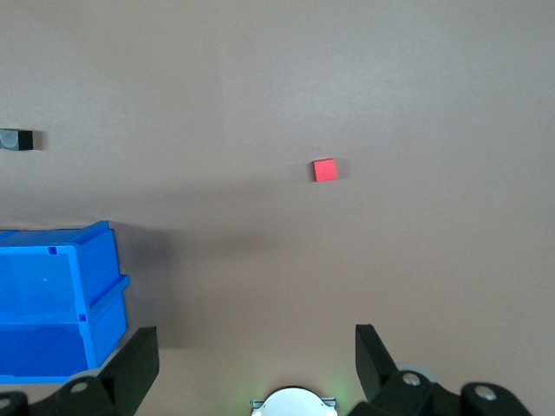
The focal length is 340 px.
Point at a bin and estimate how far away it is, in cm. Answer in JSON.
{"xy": [52, 295], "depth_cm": 69.4}
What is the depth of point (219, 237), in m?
0.65
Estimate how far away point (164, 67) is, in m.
0.58
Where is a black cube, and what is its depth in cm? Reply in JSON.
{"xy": [15, 139], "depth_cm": 58.8}
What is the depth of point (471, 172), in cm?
60.1
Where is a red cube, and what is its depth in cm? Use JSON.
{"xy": [324, 169], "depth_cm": 58.5}
